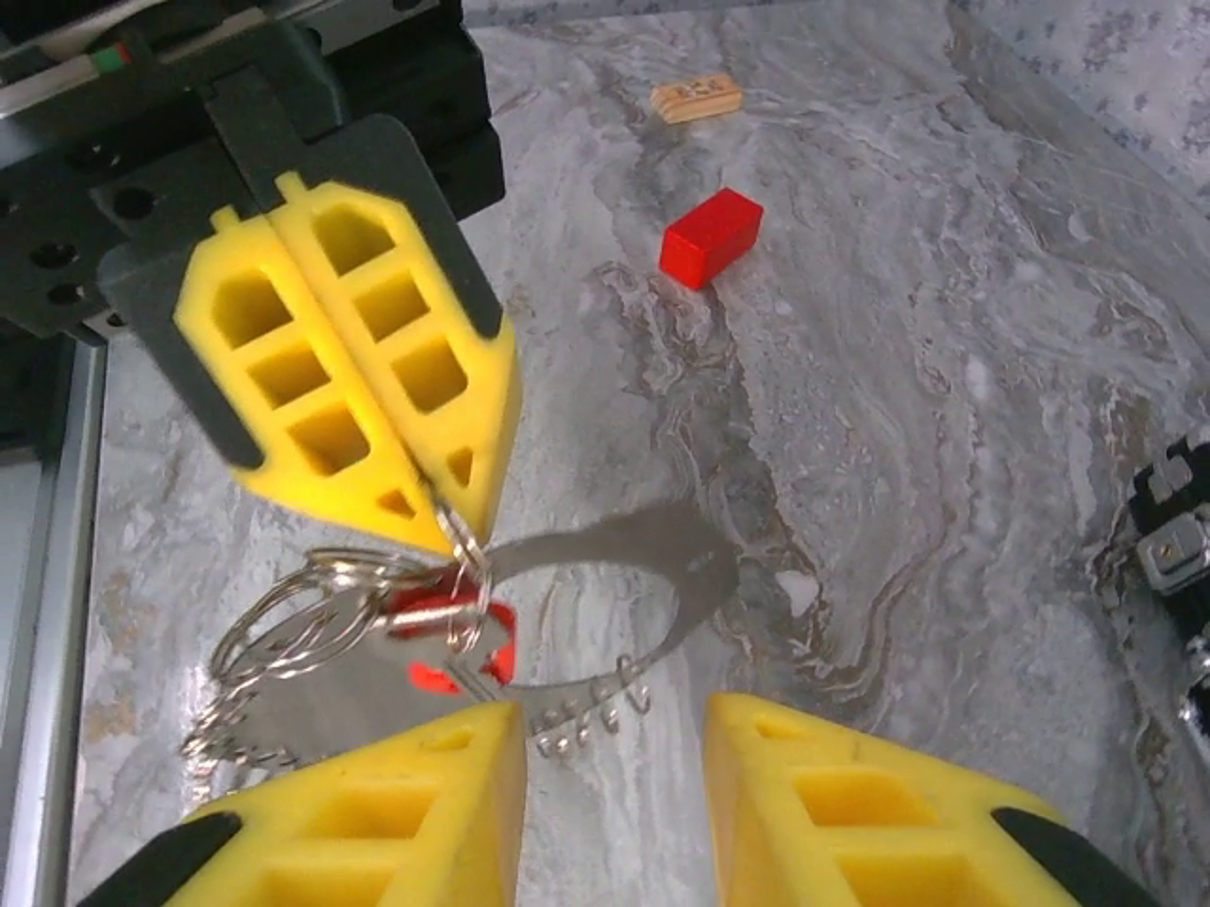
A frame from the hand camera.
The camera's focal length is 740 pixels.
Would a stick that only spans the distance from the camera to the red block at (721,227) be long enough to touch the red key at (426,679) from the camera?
yes
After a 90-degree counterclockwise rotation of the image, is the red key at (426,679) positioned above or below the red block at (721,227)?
below
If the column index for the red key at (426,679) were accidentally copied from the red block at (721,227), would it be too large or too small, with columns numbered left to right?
too large
